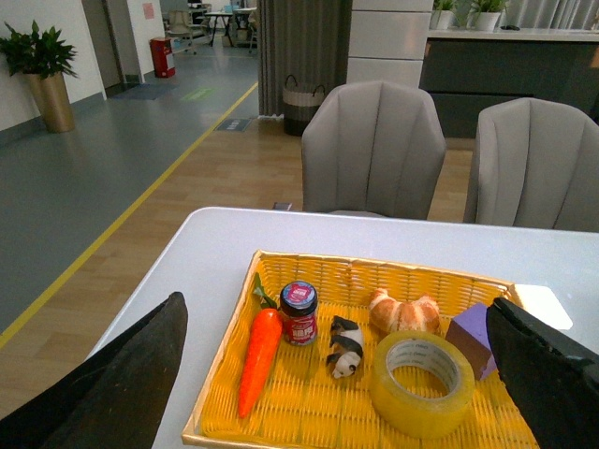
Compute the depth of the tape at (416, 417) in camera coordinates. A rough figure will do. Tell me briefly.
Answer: From the lens, the tape at (416, 417) is about 15 inches away.
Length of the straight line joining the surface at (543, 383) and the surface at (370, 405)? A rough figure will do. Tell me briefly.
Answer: Measured in 3D, the distance from the surface at (543, 383) to the surface at (370, 405) is 15 inches.
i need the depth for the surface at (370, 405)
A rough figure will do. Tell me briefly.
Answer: The surface at (370, 405) is at a depth of 17 inches.
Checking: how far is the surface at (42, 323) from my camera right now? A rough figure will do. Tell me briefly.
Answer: From the lens, the surface at (42, 323) is about 60 inches away.
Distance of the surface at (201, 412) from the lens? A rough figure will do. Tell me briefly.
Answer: In this image, the depth of the surface at (201, 412) is roughly 14 inches.
